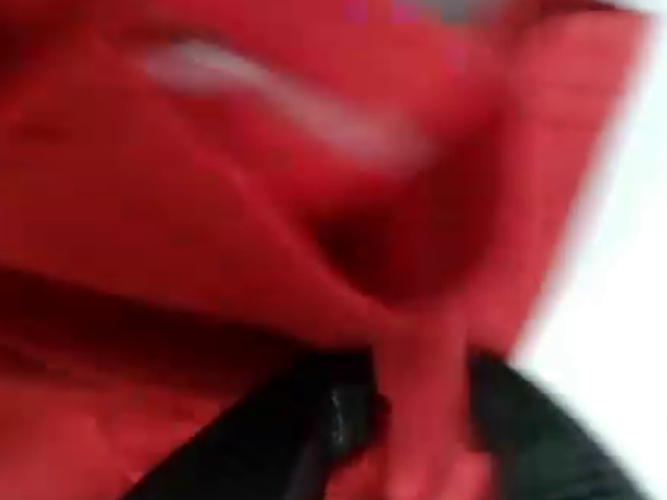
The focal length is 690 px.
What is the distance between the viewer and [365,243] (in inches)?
4.95

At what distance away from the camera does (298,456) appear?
10.3 cm

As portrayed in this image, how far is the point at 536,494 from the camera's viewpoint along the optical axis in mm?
90

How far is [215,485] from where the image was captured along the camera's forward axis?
96 millimetres

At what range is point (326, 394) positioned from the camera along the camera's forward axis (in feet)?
0.391

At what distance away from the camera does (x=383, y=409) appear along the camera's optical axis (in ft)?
0.422

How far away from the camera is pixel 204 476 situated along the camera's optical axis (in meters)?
0.098

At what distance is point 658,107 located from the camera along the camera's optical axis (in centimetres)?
11.2

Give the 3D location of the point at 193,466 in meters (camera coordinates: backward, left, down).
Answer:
(-0.100, 0.020, 0.031)

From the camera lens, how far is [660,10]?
0.107 metres
